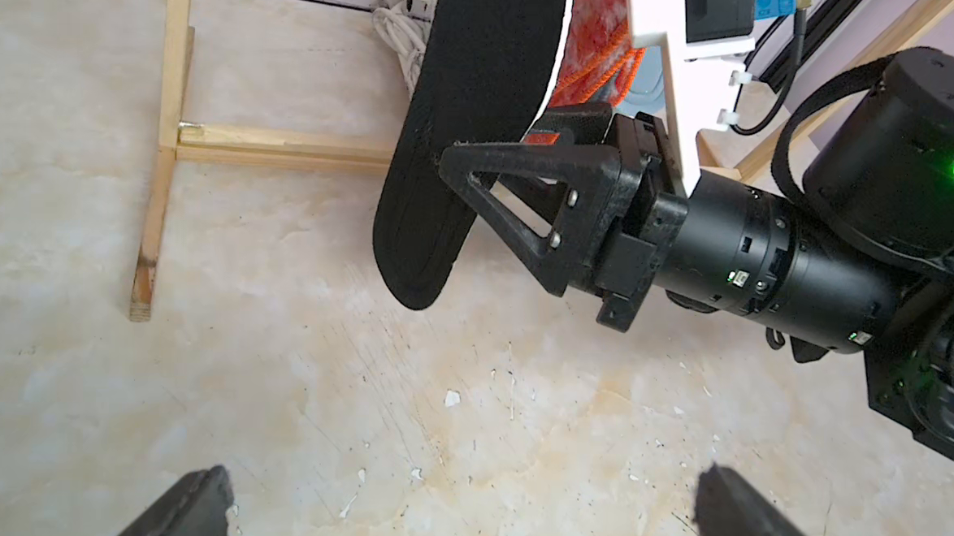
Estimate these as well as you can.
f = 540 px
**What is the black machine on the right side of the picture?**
A robotic arm with a gripper

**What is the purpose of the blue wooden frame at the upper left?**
The wooden frame is light brown, not blue; its purpose is unclear.

**To aim at the black insole at [487, 62], where should the TCP go, across and up or down?**
1.7 cm to the right, then 2.2 cm up

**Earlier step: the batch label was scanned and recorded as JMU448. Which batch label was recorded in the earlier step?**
JMU448

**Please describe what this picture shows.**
A black robotic gripper is positioned at a long, dark item with a rounded end above a pale, marbled surface, with wooden bars and assorted materials in the background.

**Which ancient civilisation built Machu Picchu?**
The Inca civilisation

